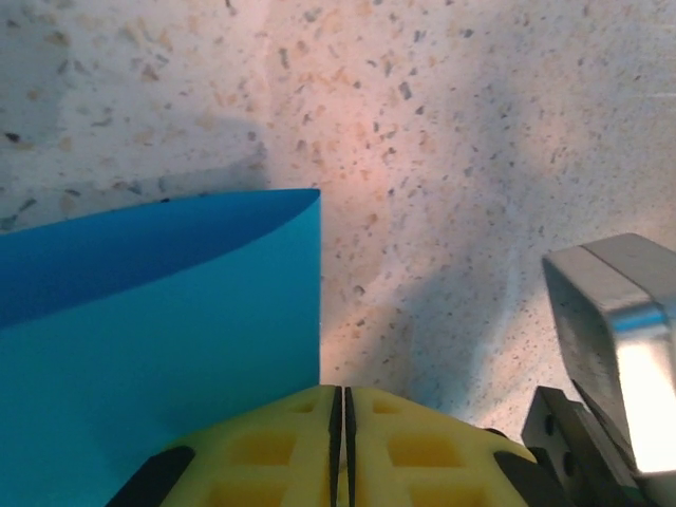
the sheet seen at (158, 349) range from camera: 7 centimetres
farther from lens, the spot at pixel (374, 136) or the spot at pixel (432, 380): The spot at pixel (432, 380)
the spot at pixel (594, 464) camera distance: 11 centimetres
the spot at pixel (116, 326) z distance from camera: 6 centimetres
d(the spot at pixel (102, 110), the sheet seen at (158, 349)): 4 centimetres
lens-to-spot at pixel (304, 457) distance: 6 centimetres
